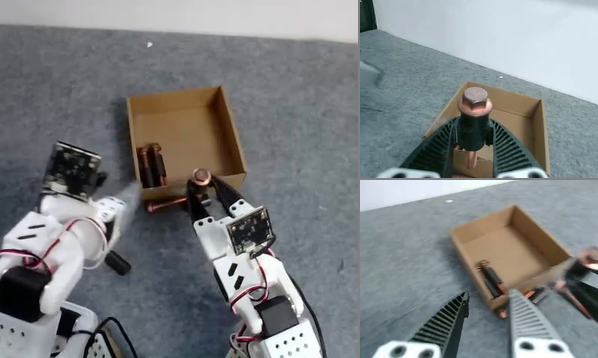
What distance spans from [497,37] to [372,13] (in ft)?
1.68

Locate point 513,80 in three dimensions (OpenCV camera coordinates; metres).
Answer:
(0.085, -0.024, 0.467)

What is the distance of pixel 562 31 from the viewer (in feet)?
1.27

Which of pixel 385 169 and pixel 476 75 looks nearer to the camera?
pixel 385 169

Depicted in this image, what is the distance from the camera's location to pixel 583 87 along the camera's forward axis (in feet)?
1.36

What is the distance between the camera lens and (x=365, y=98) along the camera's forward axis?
1.059 ft

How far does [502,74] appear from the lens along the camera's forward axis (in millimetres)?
489

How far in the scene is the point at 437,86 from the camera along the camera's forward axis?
1.280 feet

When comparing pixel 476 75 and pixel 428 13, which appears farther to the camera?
pixel 428 13

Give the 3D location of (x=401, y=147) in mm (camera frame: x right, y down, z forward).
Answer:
(-118, 85, 243)

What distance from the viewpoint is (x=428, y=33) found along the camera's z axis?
56.1 cm

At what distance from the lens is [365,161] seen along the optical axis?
218 millimetres

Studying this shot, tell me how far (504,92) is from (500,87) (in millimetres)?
109

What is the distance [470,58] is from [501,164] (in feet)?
1.54

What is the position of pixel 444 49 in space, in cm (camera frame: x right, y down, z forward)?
(-12.8, -13.3, 56.1)

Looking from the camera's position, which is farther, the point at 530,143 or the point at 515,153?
the point at 530,143

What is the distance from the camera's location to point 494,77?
0.47 m

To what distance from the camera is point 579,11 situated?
1.162ft

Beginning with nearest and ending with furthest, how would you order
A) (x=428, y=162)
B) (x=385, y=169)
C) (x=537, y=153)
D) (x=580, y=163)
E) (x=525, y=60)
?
(x=428, y=162) → (x=385, y=169) → (x=537, y=153) → (x=580, y=163) → (x=525, y=60)

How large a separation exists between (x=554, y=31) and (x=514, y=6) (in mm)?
114

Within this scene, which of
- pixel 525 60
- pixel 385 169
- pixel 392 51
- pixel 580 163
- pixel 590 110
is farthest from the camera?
pixel 392 51

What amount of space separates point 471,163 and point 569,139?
0.793 feet

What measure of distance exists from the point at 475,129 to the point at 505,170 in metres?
0.03
